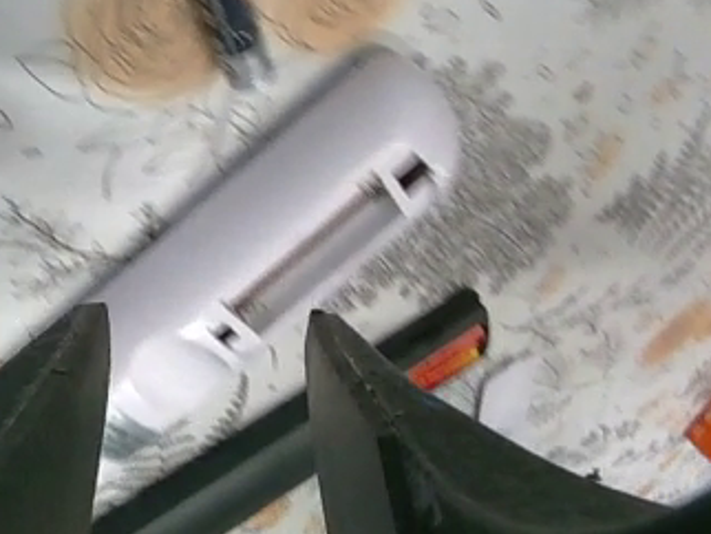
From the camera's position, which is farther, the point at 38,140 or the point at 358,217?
the point at 358,217

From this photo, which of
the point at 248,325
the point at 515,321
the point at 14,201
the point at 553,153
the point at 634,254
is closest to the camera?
the point at 14,201

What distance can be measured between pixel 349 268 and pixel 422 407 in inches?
4.45

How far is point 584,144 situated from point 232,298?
5.43 inches

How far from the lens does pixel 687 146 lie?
0.326m

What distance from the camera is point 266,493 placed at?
11.08 inches

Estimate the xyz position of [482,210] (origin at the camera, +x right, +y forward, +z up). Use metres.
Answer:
(0.037, 0.271, 0.017)

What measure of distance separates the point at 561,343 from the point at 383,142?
0.703 feet

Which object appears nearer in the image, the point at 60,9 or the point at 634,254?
the point at 60,9

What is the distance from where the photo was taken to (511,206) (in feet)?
0.919

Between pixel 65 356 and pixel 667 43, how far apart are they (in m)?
0.220

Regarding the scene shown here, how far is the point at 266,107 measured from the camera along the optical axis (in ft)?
0.617

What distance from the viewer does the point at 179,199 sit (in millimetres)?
191

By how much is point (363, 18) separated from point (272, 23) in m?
0.023

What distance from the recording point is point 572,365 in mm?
406

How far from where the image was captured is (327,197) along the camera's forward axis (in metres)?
0.190

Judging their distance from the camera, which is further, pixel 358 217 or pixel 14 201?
pixel 358 217

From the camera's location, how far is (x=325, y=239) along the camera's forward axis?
0.679ft

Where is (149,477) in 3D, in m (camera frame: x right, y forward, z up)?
(-0.063, 0.260, -0.064)

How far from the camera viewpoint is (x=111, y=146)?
0.555ft

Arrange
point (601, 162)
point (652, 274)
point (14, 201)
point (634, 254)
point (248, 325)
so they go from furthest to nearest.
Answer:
point (652, 274), point (634, 254), point (601, 162), point (248, 325), point (14, 201)

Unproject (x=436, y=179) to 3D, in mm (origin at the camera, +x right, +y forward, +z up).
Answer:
(18, 207, 20)

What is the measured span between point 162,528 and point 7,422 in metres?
0.184
